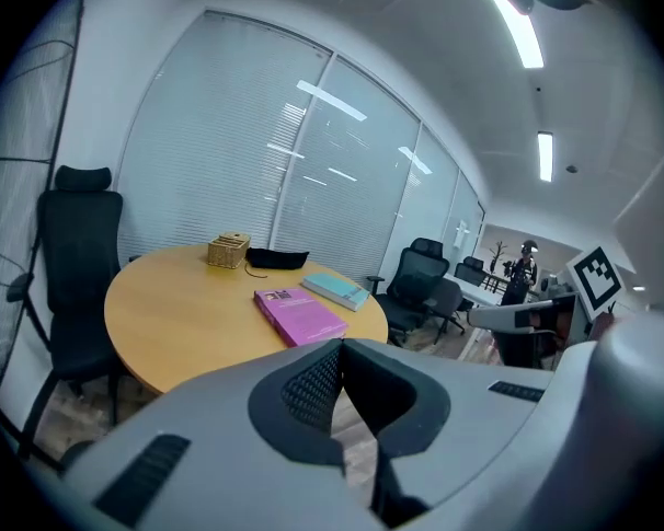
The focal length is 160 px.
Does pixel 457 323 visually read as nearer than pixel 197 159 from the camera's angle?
No

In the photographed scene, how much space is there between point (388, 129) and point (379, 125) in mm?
105

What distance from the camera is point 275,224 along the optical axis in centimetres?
104.0

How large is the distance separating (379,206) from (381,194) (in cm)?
11.0

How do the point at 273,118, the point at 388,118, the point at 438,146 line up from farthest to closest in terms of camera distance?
1. the point at 438,146
2. the point at 388,118
3. the point at 273,118

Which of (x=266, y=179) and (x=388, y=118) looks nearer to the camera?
(x=266, y=179)

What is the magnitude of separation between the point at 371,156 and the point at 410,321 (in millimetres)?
1394

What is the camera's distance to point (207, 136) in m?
0.67

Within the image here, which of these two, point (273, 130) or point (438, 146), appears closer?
point (273, 130)

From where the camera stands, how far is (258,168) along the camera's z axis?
870 millimetres

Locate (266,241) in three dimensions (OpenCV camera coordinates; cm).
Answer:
(-43.4, -15.9, 105.6)

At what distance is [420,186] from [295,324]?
1.85 m

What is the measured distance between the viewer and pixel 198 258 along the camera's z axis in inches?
23.56

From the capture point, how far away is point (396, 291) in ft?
5.35

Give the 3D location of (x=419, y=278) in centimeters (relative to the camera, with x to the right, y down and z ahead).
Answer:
(85.8, 13.4, 151.1)

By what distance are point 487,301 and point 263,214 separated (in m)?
2.03

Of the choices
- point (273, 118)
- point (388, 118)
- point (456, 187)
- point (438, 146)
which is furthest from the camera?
point (456, 187)

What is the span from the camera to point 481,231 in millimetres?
3036

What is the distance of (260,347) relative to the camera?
309 millimetres

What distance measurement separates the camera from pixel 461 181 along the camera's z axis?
196.5 cm

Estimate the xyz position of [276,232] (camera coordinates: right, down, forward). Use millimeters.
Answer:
(-370, -218, 1063)

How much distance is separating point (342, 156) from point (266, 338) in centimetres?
123.7

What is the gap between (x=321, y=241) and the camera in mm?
1243
